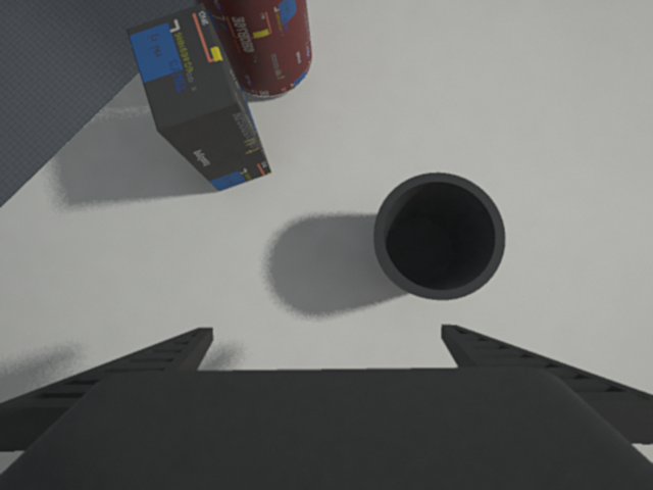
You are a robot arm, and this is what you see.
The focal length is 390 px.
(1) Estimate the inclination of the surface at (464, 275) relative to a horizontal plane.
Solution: 83°
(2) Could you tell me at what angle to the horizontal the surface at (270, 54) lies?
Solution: 90°
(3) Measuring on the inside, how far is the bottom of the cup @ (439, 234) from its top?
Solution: 1.7 in
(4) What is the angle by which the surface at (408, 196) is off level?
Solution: 84°
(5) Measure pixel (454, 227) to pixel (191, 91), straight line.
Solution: 5.5 in
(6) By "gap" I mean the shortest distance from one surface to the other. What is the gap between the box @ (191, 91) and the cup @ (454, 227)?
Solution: 2.6 in
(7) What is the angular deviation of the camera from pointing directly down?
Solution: 10°
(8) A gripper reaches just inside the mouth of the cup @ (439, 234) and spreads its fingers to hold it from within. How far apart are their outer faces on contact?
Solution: 1.9 in
